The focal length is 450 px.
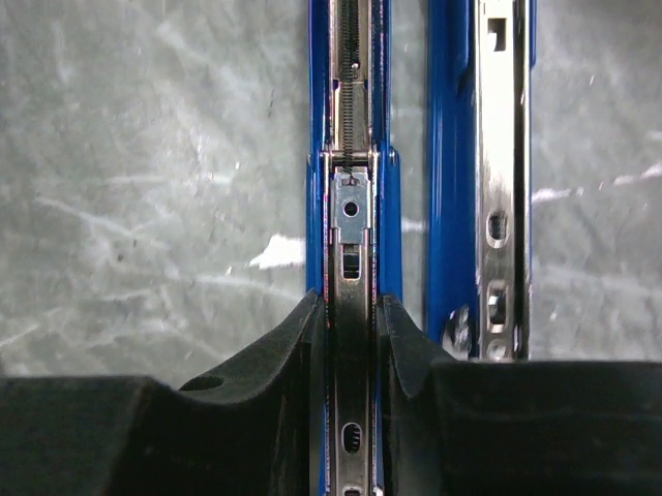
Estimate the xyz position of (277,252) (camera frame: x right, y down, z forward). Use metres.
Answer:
(-0.019, 0.002, 0.164)

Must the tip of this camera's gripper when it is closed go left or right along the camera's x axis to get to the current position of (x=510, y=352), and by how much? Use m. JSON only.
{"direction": "right", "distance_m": 0.046}

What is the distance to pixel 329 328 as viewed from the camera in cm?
13.8

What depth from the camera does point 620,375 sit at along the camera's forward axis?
0.031 m

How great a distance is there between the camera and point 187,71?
0.161m

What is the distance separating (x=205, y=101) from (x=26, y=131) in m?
0.066

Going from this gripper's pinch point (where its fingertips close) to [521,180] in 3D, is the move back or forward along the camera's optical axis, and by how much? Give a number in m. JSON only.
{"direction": "back", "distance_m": 0.023}

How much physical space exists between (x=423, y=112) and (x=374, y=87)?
0.024 m

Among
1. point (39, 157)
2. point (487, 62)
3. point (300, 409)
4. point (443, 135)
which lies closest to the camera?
point (300, 409)

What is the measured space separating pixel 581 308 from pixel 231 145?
0.138 meters

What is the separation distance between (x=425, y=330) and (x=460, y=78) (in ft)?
0.283

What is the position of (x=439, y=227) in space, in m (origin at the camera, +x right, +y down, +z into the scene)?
(0.037, -0.007, 0.151)

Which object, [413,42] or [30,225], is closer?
[413,42]

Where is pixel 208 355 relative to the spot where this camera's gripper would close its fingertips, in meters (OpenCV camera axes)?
(-0.053, 0.022, 0.022)

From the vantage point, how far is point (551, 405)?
0.100 ft

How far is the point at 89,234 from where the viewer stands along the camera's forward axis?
171mm

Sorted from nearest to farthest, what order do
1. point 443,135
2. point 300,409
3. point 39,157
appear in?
point 300,409
point 443,135
point 39,157

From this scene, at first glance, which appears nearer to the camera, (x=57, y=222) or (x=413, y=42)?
(x=413, y=42)

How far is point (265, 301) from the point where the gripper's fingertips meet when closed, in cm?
3.6

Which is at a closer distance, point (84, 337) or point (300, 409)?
point (300, 409)

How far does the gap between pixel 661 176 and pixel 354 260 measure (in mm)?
113

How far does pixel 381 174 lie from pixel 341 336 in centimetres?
5.1

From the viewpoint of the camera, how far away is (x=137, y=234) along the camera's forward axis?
0.554 ft

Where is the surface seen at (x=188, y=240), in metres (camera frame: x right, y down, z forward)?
(-0.051, -0.003, 0.167)

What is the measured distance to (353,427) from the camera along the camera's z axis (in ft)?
0.448

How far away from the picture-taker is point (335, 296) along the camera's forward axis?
138 millimetres

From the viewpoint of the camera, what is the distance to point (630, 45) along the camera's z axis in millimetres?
143
